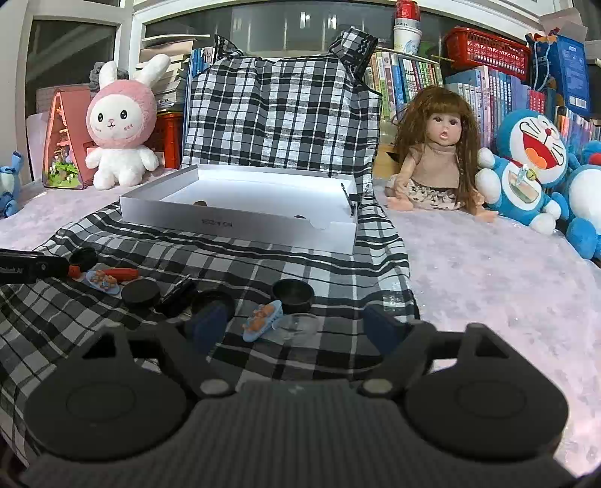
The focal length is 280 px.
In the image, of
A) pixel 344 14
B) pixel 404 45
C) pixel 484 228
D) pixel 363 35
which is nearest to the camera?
pixel 484 228

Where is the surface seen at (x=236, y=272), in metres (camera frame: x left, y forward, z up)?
(0.053, 0.239, -0.029)

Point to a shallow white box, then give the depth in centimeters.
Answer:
[240,225], 29.7 centimeters

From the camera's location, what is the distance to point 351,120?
49.9 cm

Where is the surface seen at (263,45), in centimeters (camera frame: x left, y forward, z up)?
(11.0, 74.2, 62.8)

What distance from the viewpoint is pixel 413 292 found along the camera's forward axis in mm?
216

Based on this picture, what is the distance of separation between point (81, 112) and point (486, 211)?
90.2 cm

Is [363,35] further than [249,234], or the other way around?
[363,35]

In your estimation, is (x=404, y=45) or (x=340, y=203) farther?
(x=404, y=45)

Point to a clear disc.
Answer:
[301,325]

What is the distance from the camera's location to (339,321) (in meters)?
0.199

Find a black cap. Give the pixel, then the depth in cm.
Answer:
(293, 295), 21.8 cm

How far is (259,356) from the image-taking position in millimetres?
165

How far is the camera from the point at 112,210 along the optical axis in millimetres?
344

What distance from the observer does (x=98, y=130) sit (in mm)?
437

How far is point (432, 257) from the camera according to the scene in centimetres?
29.9

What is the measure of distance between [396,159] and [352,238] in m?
0.337

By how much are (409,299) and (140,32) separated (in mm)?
1115

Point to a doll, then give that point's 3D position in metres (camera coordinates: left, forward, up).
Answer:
[436, 149], at (-0.247, 0.436, 0.159)

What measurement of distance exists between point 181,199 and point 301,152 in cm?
24.2

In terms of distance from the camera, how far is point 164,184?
0.420 meters
